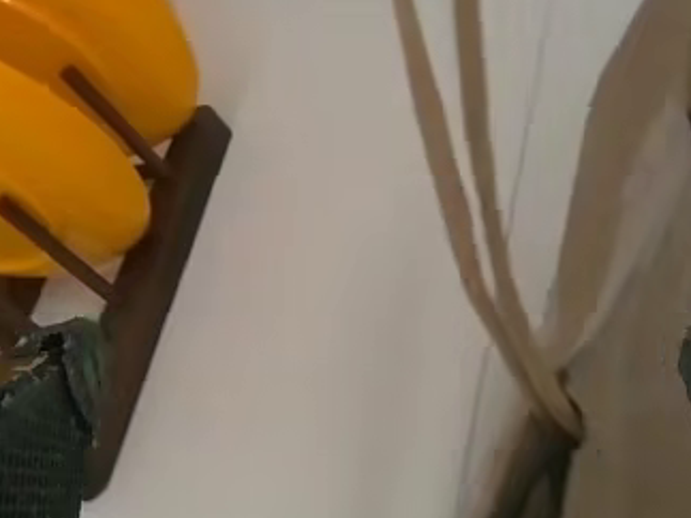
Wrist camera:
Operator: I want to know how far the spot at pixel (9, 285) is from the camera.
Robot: 17.2 in.
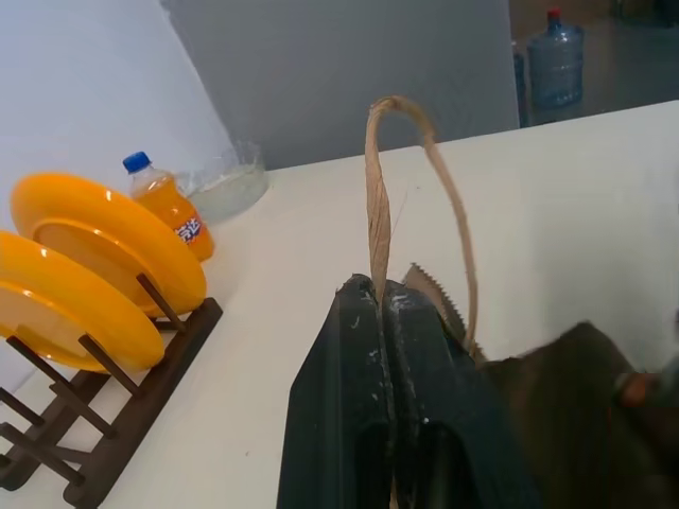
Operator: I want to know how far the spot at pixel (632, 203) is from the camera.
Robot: 14.6 in.
